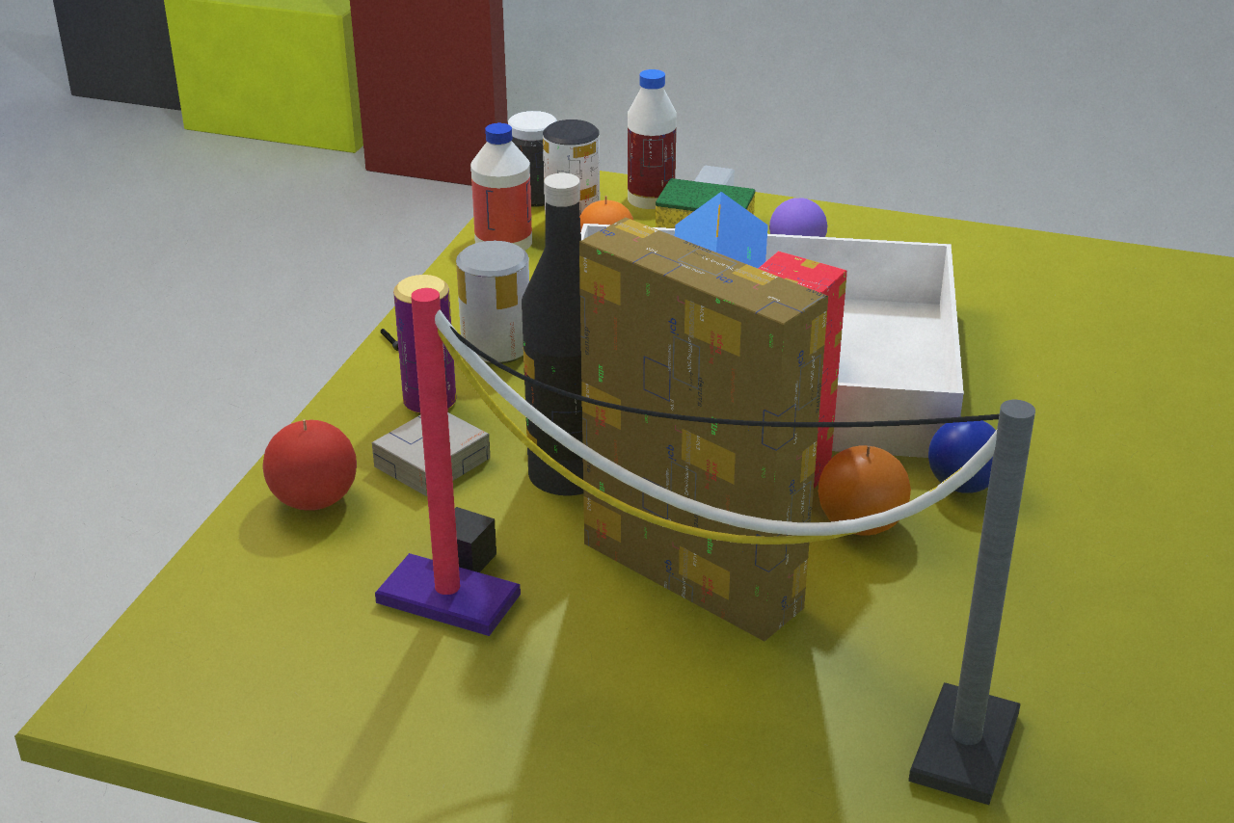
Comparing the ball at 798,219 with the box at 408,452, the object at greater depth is the ball.
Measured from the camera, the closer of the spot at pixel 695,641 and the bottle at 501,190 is the spot at pixel 695,641.
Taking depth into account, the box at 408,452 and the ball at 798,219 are 1.9 ft apart.
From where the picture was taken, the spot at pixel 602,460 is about 4.1 ft away.
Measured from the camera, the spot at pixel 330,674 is 4.3 ft away.
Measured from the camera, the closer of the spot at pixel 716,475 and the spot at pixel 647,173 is the spot at pixel 716,475.
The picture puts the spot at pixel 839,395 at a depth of 5.1 ft.
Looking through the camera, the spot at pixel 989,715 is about 4.1 ft away.
